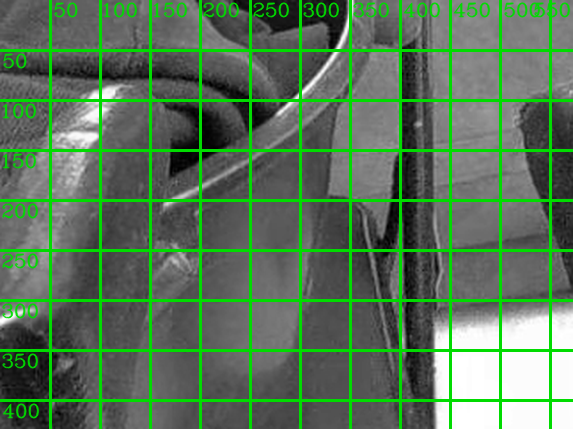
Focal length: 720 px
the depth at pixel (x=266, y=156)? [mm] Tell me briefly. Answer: About 211 mm from the camera.
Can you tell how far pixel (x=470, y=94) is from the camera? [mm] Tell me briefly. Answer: 701 mm.
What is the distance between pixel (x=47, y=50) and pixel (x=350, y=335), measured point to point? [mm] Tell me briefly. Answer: 382 mm or so.
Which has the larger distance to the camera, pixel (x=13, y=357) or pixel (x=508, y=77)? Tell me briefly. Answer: Probably pixel (x=508, y=77).
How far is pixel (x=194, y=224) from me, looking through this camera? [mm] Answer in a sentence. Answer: It's about 201 mm away.
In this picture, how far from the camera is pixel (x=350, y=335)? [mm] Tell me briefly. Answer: 547 mm from the camera.
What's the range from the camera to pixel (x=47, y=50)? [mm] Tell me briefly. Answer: About 210 mm.
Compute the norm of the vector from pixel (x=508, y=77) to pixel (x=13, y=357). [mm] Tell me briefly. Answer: Around 719 mm, point to point.
